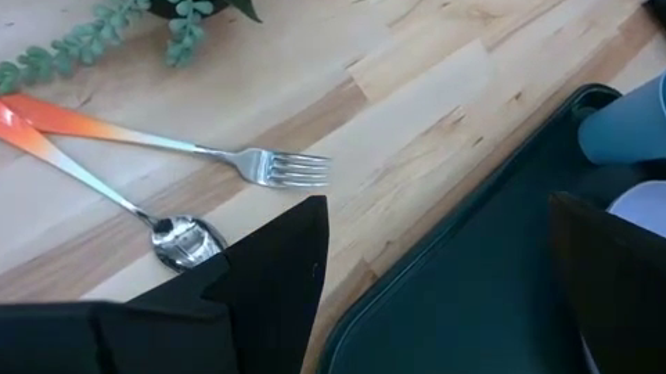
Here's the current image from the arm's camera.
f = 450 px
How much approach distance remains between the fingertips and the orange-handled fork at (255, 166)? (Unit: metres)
0.197 m
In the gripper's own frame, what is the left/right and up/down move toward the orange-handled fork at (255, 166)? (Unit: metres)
Left 0.111 m and down 0.075 m
